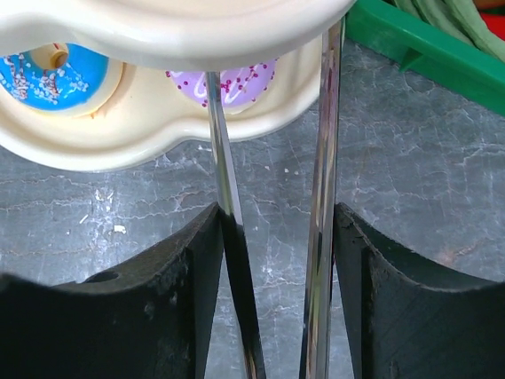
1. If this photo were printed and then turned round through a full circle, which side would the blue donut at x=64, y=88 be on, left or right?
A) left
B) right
A) left
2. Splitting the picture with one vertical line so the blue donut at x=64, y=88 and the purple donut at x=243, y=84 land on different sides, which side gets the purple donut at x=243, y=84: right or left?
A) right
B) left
A) right
